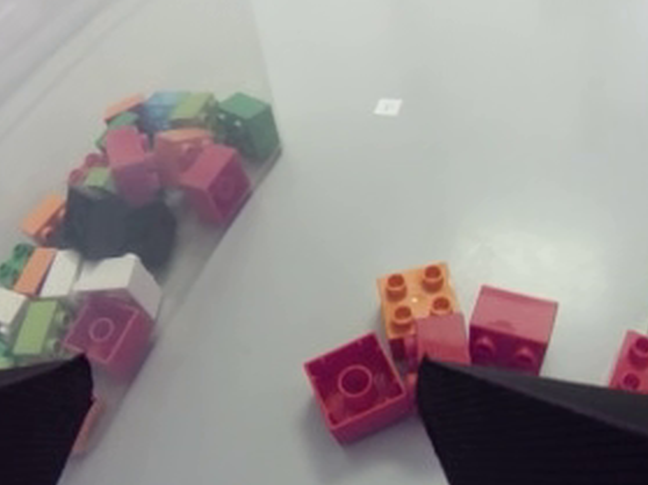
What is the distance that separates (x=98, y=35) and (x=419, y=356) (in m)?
0.165

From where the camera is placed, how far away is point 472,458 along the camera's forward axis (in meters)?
0.086

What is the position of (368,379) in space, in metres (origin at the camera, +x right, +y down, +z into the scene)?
(0.018, 0.053, 0.198)

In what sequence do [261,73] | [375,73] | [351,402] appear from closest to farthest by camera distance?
[351,402]
[261,73]
[375,73]

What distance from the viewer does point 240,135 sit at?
27.7 centimetres

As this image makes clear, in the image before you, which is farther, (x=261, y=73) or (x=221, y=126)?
(x=261, y=73)

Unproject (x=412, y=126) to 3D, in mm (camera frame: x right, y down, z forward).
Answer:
(54, -70, 311)

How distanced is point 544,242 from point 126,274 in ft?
0.638

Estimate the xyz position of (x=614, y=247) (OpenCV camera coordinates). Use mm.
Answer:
(141, 3, 227)

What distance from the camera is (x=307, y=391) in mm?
221

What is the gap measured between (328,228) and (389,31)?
0.201m

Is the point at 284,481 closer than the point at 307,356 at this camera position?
Yes

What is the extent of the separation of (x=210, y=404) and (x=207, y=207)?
0.333 feet

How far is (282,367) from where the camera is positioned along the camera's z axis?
0.231 m

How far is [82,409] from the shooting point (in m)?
0.094

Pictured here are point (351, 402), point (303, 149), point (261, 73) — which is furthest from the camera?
point (303, 149)

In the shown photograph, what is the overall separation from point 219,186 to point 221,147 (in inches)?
0.84

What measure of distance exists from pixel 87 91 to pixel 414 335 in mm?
152

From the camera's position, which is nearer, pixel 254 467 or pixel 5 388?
pixel 5 388

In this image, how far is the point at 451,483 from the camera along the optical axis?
93 mm

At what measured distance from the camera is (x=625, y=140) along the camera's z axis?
26.5 centimetres

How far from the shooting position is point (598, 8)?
1.160 ft

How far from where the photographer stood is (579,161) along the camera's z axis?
26.4 centimetres
